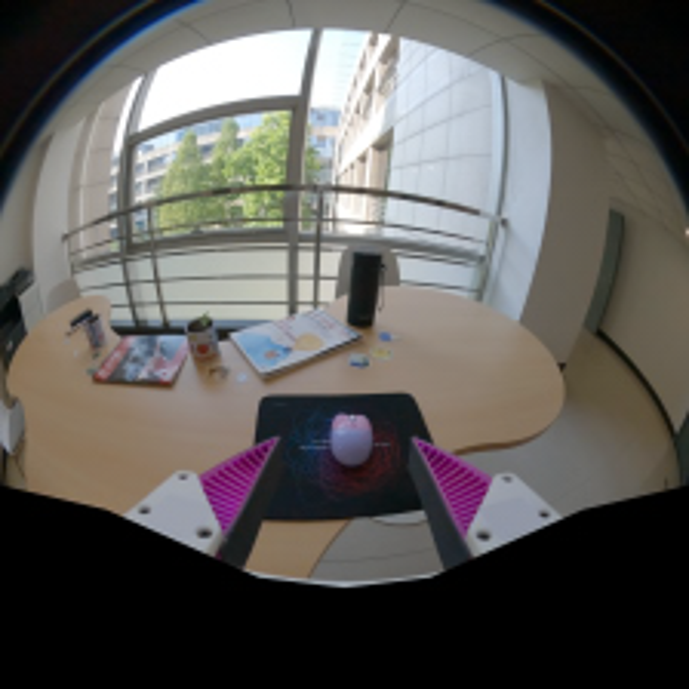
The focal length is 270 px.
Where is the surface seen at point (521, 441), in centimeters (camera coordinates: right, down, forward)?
(35.7, 19.8, 43.0)

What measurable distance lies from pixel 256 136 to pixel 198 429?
1.809m

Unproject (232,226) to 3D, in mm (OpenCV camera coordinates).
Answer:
(-795, -830, 1653)

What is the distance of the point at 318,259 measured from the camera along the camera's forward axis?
5.766ft

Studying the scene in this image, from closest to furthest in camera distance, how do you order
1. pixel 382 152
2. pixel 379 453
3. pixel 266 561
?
pixel 266 561, pixel 379 453, pixel 382 152

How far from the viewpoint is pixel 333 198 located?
1582 mm

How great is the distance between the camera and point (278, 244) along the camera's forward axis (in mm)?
1754

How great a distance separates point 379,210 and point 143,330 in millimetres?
2174

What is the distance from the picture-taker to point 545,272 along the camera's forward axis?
139.0cm

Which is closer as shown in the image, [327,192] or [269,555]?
[269,555]

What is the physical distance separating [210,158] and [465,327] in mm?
1873

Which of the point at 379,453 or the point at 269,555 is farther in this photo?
the point at 379,453

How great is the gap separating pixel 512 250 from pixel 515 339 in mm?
1230

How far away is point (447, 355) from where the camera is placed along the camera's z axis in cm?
67.1

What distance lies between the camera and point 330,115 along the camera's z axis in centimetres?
136.5

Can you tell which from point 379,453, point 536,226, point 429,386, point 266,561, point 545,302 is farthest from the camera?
point 545,302

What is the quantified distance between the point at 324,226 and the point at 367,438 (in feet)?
5.372

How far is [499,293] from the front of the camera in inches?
70.75

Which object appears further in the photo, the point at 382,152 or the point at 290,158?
the point at 382,152

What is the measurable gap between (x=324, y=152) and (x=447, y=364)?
66.05 inches

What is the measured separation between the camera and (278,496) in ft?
1.063

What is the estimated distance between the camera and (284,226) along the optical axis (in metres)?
1.702

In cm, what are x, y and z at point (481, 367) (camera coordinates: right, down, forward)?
(35.4, 6.2, 63.5)
